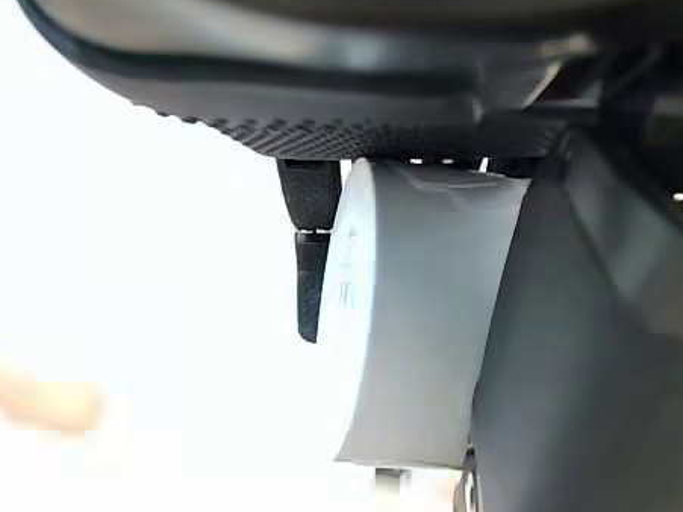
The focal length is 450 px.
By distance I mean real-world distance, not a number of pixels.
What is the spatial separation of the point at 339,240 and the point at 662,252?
3.20 inches

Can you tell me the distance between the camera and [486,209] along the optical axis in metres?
0.079

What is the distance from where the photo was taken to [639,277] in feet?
0.130

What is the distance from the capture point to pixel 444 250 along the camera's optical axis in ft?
0.247

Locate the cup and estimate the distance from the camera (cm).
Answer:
(414,306), 7.3 cm

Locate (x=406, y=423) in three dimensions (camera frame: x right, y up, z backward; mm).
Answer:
(11, -29, -76)

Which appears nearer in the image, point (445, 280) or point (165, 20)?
point (165, 20)

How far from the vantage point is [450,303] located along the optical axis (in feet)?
0.237

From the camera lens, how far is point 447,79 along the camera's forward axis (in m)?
0.049

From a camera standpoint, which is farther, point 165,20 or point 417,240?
point 417,240

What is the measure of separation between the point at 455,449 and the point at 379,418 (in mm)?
15

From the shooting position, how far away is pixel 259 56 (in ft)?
0.168

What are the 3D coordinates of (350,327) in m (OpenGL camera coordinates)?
(0.002, -0.014, -0.087)

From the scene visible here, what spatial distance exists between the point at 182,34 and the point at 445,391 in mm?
61

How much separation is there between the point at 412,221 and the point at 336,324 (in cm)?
3.3

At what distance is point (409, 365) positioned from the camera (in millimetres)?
73

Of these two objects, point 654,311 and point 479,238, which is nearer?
point 654,311

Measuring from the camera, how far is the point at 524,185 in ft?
0.281
